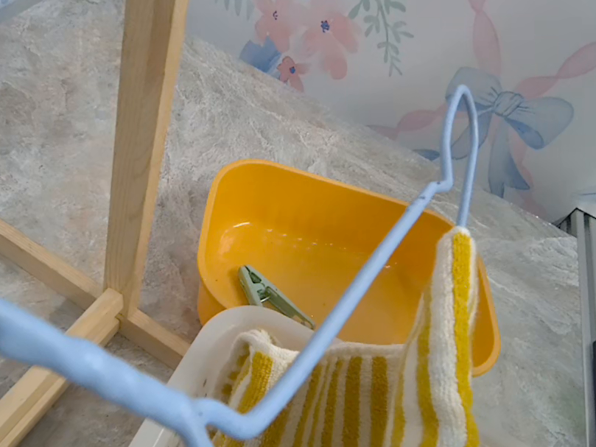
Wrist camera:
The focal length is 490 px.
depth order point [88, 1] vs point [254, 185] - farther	Point [88, 1]
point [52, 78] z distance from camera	21 inches
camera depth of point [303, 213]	19 inches
